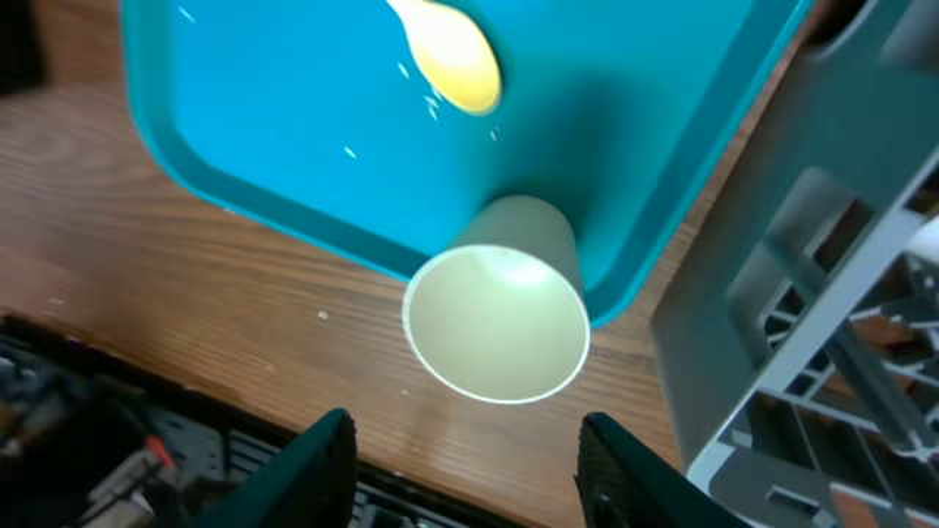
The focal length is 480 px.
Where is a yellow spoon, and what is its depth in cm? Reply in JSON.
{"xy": [448, 43], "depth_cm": 21.4}
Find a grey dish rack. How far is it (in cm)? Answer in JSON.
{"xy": [837, 280], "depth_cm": 13.4}
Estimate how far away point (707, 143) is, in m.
0.205
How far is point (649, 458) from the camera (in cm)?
7.2
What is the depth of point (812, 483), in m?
0.206
